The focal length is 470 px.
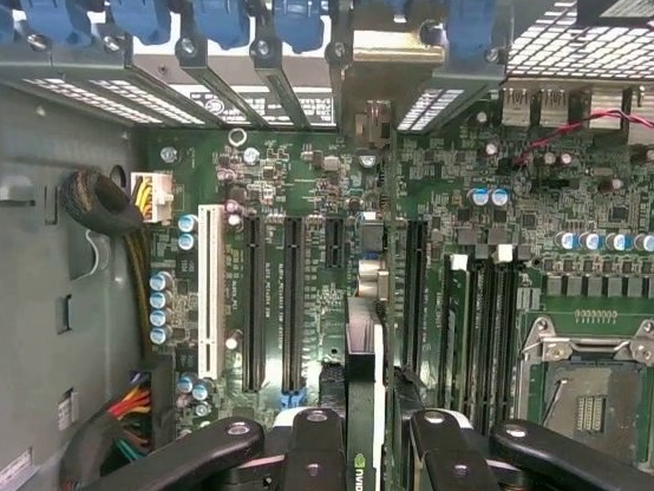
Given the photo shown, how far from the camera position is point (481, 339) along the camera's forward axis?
237 millimetres

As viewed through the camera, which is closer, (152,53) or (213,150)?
(152,53)

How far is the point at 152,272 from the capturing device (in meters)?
0.240

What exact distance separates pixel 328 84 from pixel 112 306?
0.148 m

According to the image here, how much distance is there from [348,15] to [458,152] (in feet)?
0.413

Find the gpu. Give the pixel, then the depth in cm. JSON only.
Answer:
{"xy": [367, 360], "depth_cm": 12.9}

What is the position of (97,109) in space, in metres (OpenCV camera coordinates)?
(-0.091, -0.054, 0.185)

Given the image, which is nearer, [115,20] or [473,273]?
[115,20]

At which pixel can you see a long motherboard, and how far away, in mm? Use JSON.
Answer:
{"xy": [534, 184], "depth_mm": 229}

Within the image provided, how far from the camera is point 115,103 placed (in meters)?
0.175

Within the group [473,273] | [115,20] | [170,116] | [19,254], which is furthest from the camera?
[473,273]

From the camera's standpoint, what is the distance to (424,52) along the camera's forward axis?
0.118 meters

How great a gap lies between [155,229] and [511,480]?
200 millimetres

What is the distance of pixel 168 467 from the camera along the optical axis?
0.278ft

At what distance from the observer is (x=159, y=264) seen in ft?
0.787

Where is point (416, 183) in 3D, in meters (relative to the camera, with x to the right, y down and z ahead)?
(0.045, -0.031, 0.232)

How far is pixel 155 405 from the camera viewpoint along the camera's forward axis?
0.224m

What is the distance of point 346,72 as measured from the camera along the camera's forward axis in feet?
0.425

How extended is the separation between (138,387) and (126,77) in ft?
0.475
